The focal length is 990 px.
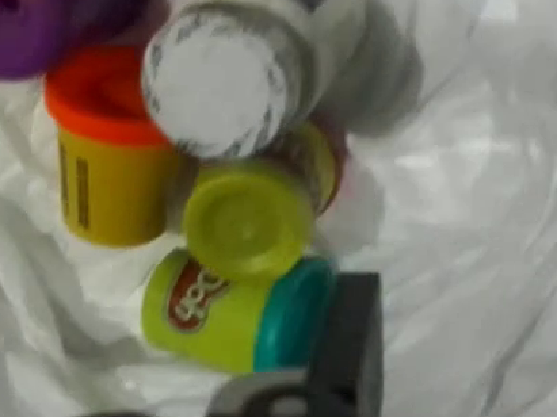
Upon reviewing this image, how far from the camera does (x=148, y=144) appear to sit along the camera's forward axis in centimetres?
33.1

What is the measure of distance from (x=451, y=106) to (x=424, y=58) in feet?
0.061

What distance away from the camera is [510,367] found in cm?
34.1

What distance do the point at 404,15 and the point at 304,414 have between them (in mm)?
226

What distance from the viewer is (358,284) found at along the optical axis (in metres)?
0.151

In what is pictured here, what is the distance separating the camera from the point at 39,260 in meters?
0.396

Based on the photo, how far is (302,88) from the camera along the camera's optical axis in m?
0.268

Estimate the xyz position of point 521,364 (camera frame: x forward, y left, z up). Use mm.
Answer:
(338, -84, -55)

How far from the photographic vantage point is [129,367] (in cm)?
39.6

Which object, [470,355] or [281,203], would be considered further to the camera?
[470,355]

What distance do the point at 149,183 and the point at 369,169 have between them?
0.242 feet

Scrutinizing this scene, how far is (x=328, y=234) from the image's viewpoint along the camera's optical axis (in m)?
0.366

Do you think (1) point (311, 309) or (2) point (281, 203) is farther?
(1) point (311, 309)

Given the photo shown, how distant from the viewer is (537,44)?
287 mm

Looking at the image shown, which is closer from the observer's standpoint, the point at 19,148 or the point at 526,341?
the point at 526,341

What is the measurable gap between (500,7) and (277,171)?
0.084m

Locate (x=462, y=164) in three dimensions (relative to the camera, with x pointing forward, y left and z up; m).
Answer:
(0.338, -0.063, 0.015)

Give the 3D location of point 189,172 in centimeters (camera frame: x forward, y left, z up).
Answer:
(35.1, 2.9, 1.2)

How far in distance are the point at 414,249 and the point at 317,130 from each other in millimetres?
61

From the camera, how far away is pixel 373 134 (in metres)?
0.341

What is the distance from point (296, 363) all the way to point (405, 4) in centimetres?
12.8
